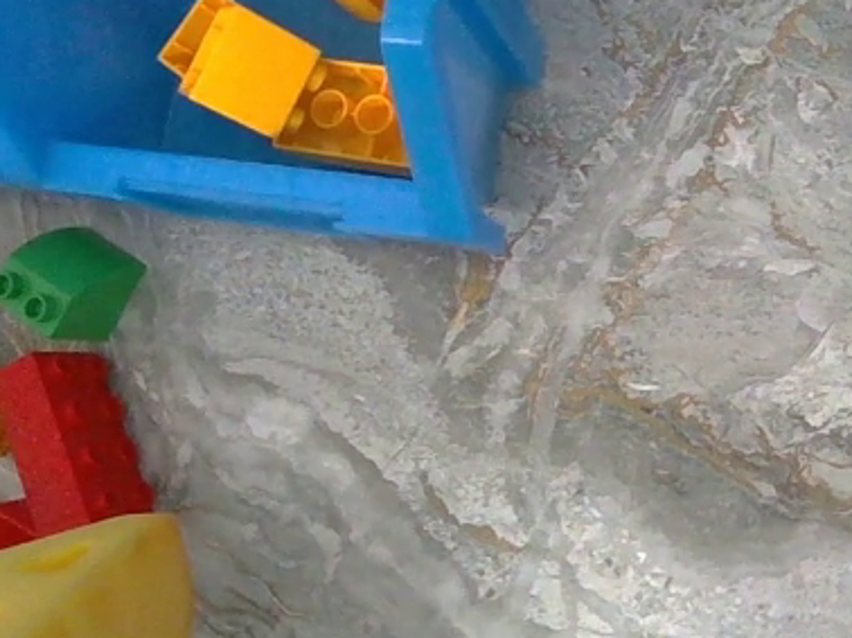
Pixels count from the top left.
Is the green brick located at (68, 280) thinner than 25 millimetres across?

No

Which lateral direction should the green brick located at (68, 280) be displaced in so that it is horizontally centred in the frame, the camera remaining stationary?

Right

